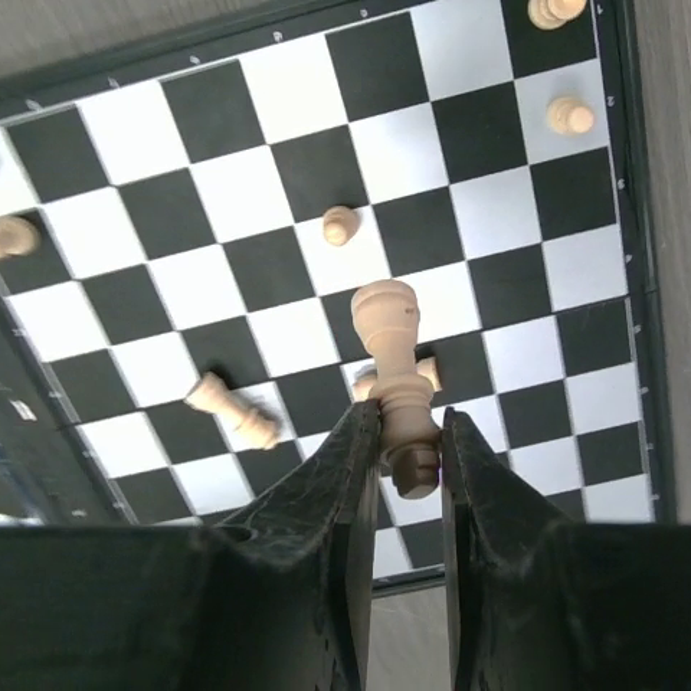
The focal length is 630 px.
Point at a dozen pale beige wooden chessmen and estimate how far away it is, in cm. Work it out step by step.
Position in the image: (382, 301)
Edges: (370, 395), (431, 383)
Size in pixels = sqrt((431 - 370)^2 + (395 - 383)^2) = 62 px
True size ≈ 1.5 cm
Distance = focal length * true size / size in pixels = 630 * 1.5 / 62 = 15.2 cm
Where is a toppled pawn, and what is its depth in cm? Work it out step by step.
Position in the image: (209, 396)
Edges: (196, 385), (273, 446)
Size in pixels = sqrt((273 - 196)^2 + (446 - 385)^2) = 98 px
True size ≈ 5.0 cm
Distance = focal length * true size / size in pixels = 630 * 5.0 / 98 = 32.1 cm
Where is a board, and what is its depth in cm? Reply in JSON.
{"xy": [179, 159], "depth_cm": 26.6}
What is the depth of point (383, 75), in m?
0.255
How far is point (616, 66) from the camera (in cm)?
25.6
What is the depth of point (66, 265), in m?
0.285
